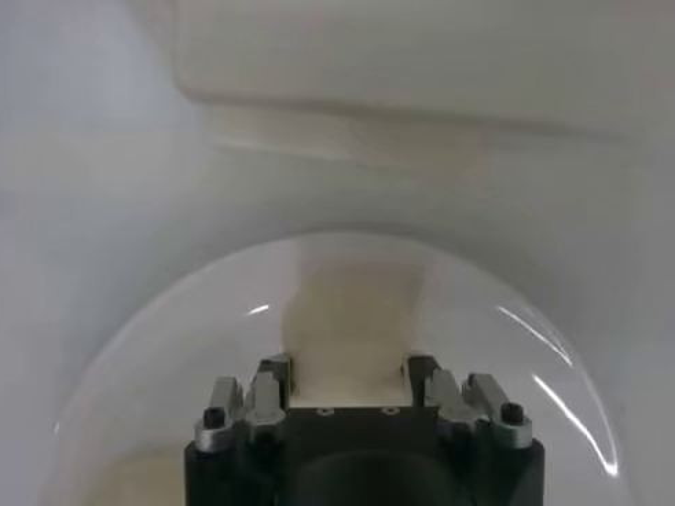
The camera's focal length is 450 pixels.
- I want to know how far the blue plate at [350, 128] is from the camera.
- not in view
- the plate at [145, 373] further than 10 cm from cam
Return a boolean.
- true
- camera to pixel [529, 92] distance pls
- ~27.4 cm
